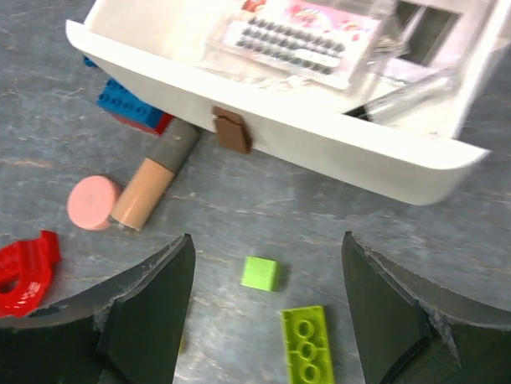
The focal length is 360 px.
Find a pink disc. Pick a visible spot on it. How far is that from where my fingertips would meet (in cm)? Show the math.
Where the fingertips would meet: pixel (267, 243), depth ≈ 15.0 cm
Pink disc: pixel (96, 192), depth ≈ 35.7 cm
Forward = object depth - fingertip depth = 35.7 - 15.0 = 20.7 cm
Right of the fingertips ≈ -17.1 cm
Down from the fingertips ≈ -2.7 cm
Straight-line distance = sqrt(forward^2 + right^2 + down^2) = sqrt(20.7^2 + (-17.1)^2 + (-2.7)^2) = 27.0 cm
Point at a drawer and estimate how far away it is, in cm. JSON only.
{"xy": [405, 159], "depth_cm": 16.9}
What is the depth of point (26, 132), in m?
0.422
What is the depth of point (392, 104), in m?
0.230
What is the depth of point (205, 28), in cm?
29.0
